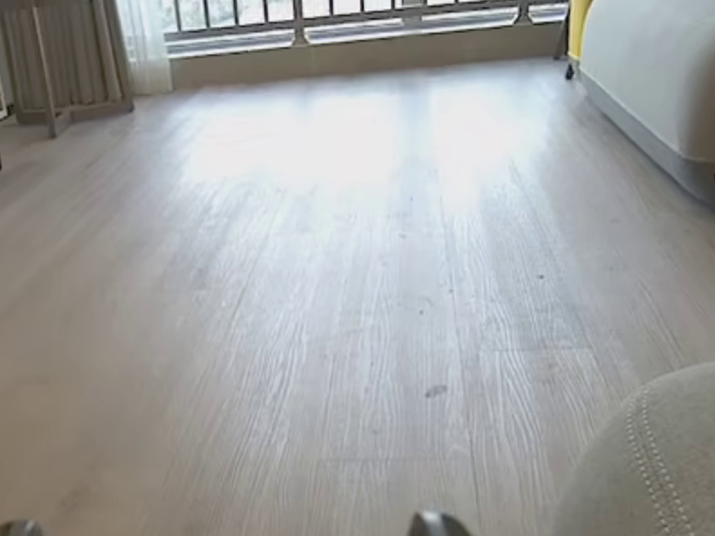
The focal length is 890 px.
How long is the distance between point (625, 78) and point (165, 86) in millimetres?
1895

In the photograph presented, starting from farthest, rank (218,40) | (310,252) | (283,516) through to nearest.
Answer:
(218,40)
(310,252)
(283,516)

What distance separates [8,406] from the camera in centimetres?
120.9

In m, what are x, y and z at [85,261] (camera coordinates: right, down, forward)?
(-0.540, -0.015, 1.758)

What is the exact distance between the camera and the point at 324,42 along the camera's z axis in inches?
137.29

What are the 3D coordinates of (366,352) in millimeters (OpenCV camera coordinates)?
(12, 123, 1305)

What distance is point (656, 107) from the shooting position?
6.044 ft

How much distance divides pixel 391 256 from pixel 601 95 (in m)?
0.915

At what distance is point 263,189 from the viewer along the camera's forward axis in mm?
2122

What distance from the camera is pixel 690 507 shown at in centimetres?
40.5

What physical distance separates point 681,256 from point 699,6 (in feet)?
1.607

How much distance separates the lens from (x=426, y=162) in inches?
86.59

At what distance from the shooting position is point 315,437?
1090 mm

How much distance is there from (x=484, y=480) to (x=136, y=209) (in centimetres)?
131.5

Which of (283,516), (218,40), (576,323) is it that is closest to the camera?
(283,516)

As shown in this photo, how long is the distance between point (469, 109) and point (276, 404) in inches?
65.04

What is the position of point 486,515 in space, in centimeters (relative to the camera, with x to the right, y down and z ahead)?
(13.2, 25.6, 93.0)

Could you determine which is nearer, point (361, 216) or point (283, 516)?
point (283, 516)

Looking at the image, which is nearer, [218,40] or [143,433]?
[143,433]

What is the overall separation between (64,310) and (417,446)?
0.757 metres

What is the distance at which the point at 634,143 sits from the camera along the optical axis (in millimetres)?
2156

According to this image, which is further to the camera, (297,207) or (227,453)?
(297,207)

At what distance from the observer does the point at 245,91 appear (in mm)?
3299
